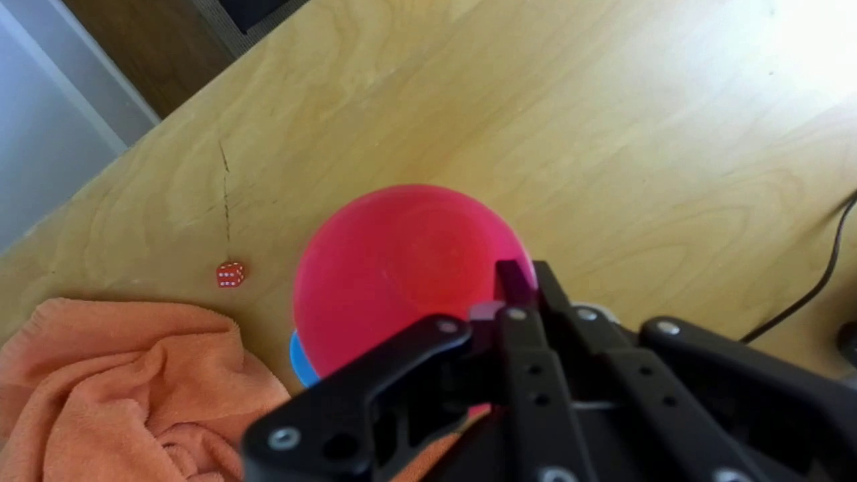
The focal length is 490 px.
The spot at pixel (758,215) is 0.0 centimetres above the tabletop.
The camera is 35.8 centimetres above the tabletop.
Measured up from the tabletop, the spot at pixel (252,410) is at 3.7 centimetres.
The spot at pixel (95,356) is 1.7 centimetres above the tabletop.
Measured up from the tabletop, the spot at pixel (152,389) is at 3.4 centimetres.
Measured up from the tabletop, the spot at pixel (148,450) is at 7.7 centimetres.
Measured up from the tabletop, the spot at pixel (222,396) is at 4.8 centimetres.
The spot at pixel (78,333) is 1.8 centimetres above the tabletop.
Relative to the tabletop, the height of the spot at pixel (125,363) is 2.3 centimetres.
